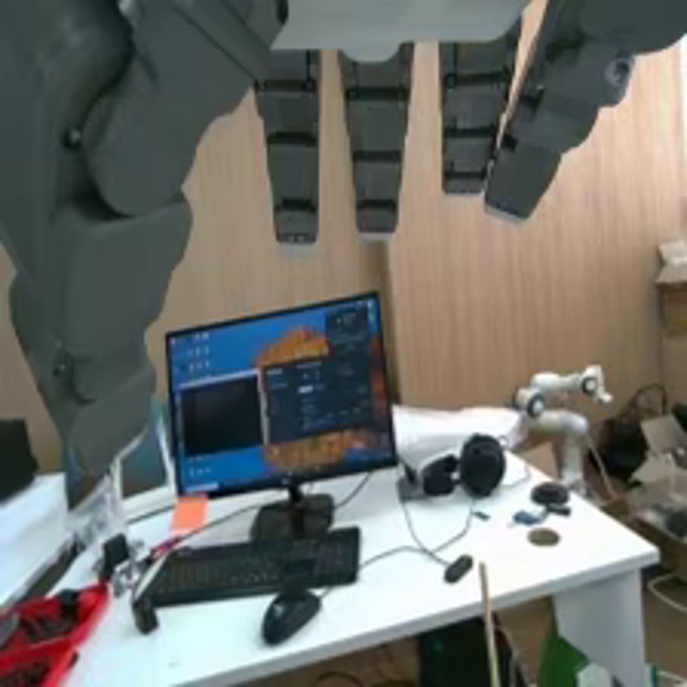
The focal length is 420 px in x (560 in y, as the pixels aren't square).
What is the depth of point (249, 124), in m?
2.652
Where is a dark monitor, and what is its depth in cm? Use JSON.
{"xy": [289, 400], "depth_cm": 104.1}
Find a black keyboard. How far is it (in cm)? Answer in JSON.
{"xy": [231, 571], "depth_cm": 86.5}
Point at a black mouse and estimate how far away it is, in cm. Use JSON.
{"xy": [292, 608], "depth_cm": 69.9}
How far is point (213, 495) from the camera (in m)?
1.033
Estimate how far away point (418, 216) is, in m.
2.555
